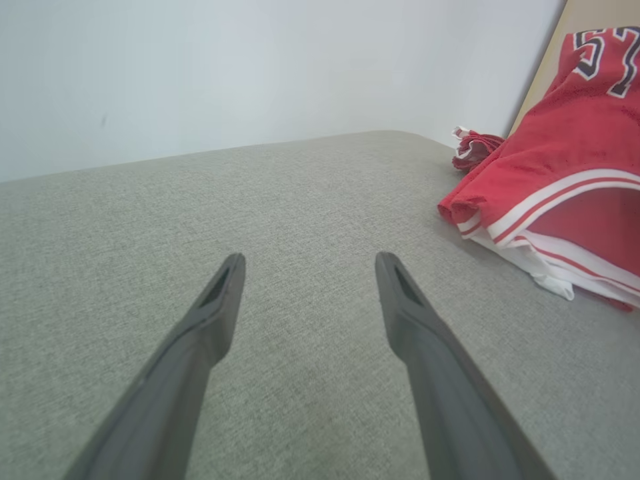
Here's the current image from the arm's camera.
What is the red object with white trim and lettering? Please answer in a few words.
A red sports jersey
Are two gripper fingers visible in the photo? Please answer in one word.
Yes
Need depth of the point at 21,245 from the camera. [mm] Reply in plain English.
About 182 mm.
how far is it the point at 368,99 to the folded red garment at 475,147
[mm] Reply in plain English.
Around 413 mm.
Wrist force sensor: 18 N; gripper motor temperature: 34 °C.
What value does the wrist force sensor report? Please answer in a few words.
18 N
What depth does the camera see the folded red garment at 475,147 at (mm)? Reply in plain English.
I'd say 367 mm.
From the camera's point of view, which is nearer: the point at 368,99 or the point at 318,301? Reply in plain English.
the point at 318,301
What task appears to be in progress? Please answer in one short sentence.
The robot appears to be preparing to handle or fold a piece of clothing.
